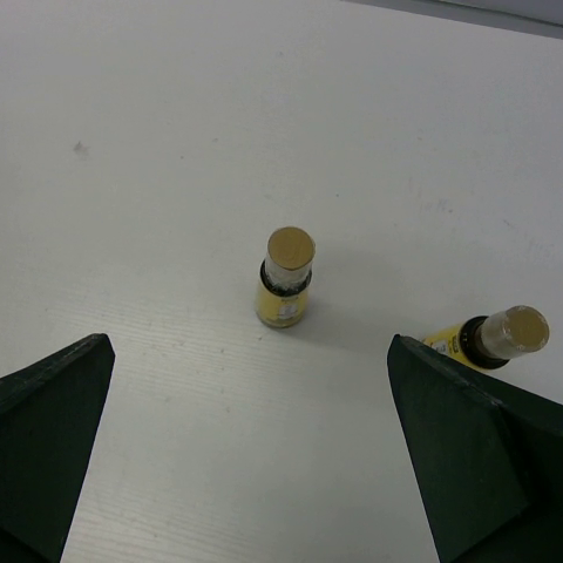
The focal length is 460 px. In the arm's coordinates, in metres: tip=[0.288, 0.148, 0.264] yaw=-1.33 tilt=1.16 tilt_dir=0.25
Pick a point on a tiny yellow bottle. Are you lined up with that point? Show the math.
Tiny yellow bottle: pixel (483, 343)
Where the gripper would land if it went straight down: (254, 396)
Offset right in the picture ≈ 0.144 m
Offset up in the picture ≈ 0.023 m
Picture right, in the arm's axes = (cos(yaw), sin(yaw)) = (cos(-1.33), sin(-1.33)) = (0.238, -0.971)
Picture up, in the arm's axes = (-sin(yaw), cos(yaw)) = (0.971, 0.238)
Move = offset right × picture right + offset up × picture up = 0.144 × (0.238, -0.971) + 0.023 × (0.971, 0.238) = (0.057, -0.134) m
New position = tip + move = (0.288, 0.148) + (0.057, -0.134) = (0.345, 0.014) m
Length of the move = √(0.057² + (-0.134)²) = 0.146 m
Lined up (within 0.02 m)? 0.146 ≥ 0.02, so no
